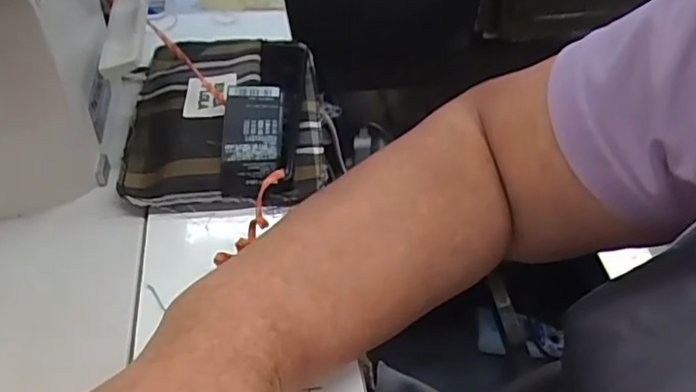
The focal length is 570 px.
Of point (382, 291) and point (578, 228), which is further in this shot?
point (578, 228)

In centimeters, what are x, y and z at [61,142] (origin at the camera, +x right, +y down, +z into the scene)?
(-16.3, -3.0, 32.8)

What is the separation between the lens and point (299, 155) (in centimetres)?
38.3

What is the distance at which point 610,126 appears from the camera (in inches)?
10.54

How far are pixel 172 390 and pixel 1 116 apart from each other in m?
0.192

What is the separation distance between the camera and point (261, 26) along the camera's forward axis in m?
0.591

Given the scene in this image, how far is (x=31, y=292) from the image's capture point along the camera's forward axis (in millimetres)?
300

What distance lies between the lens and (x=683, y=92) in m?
0.239

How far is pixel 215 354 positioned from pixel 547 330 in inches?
41.36

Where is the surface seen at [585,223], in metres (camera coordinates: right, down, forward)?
(0.125, 0.015, 0.303)

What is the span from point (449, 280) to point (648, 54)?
0.139 m

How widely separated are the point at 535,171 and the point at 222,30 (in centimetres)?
35.8

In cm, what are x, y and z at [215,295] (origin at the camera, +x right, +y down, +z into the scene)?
(-5.4, 4.0, 23.2)

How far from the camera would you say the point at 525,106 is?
30.5cm

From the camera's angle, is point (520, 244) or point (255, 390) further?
point (520, 244)

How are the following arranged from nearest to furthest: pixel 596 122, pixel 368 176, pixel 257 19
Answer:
pixel 596 122 → pixel 368 176 → pixel 257 19

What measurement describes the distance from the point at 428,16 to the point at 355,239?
77.5 cm

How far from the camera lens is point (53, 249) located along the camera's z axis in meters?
0.323

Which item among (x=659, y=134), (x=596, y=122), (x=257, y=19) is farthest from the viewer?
(x=257, y=19)

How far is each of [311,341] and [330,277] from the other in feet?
0.101

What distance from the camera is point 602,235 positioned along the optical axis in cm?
30.6

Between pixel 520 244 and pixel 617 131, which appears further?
pixel 520 244

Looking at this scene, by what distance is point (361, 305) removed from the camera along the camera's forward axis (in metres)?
0.247
